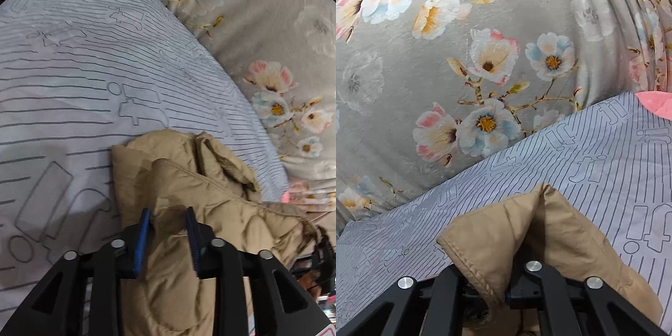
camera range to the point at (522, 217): 0.10 meters
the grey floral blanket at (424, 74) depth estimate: 0.51 meters
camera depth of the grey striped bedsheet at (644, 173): 0.33 meters
